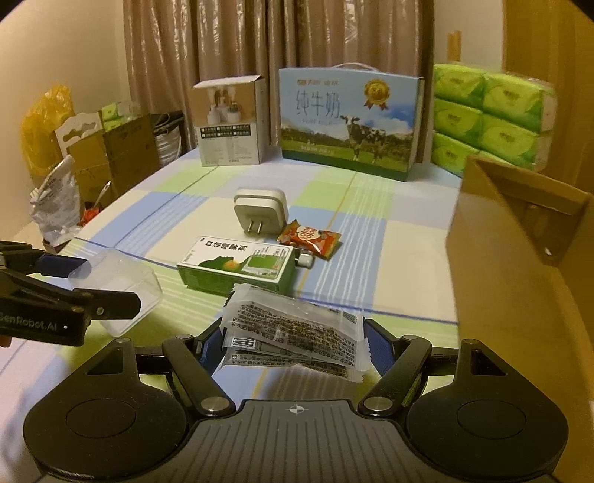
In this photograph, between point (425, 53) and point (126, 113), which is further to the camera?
point (126, 113)

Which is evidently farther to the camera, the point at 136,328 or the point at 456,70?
the point at 456,70

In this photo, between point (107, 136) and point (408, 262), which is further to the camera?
point (107, 136)

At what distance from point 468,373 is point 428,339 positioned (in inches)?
7.30

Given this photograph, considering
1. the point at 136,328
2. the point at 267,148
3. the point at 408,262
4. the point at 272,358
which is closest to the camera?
the point at 272,358

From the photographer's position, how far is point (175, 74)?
4.149ft

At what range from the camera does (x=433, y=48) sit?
2.950 feet

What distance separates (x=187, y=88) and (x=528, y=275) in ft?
5.479

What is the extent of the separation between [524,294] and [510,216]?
5.9 cm

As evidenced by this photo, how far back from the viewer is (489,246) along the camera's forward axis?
0.605 feet

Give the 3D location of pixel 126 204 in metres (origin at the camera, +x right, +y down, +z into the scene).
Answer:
(-0.323, -0.101, 0.454)

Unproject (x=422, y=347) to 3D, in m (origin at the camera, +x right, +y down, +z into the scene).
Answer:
(0.044, 0.031, 0.086)

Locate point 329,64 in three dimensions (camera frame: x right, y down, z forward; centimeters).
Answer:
(16.4, -94.1, 111.3)

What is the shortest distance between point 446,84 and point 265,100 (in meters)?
0.386

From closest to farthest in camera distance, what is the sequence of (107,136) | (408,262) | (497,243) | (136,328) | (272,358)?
(272,358) → (497,243) → (136,328) → (408,262) → (107,136)

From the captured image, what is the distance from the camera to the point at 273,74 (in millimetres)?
1162

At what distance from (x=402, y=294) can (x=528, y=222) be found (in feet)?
0.667

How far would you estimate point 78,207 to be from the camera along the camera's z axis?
0.870 m

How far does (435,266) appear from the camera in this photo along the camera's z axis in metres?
0.304

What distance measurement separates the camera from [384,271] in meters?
0.301

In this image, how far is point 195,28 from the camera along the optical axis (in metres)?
1.075

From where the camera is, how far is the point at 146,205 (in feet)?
1.455

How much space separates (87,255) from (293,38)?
4.294 feet
